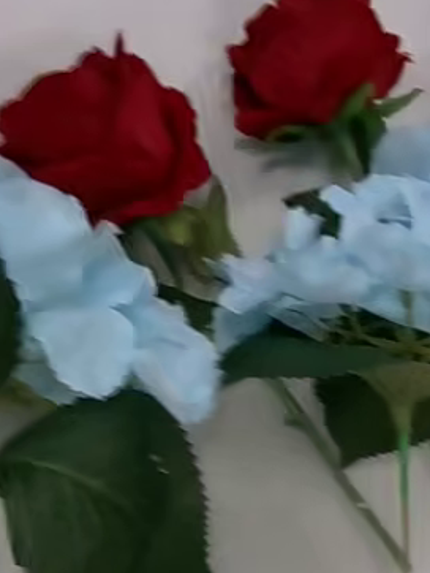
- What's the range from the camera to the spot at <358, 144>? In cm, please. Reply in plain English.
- 34 cm or so.
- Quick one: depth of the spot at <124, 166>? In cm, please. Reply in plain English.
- Approximately 23 cm.
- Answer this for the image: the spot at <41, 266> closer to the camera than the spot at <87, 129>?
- Yes
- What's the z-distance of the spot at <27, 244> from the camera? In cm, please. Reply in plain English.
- Depth: 19 cm.
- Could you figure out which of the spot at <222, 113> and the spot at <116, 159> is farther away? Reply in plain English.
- That would be the spot at <222, 113>.
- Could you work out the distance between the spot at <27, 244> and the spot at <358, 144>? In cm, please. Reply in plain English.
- The distance is about 21 cm.
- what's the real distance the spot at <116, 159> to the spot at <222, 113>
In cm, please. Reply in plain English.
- 12 cm or so.
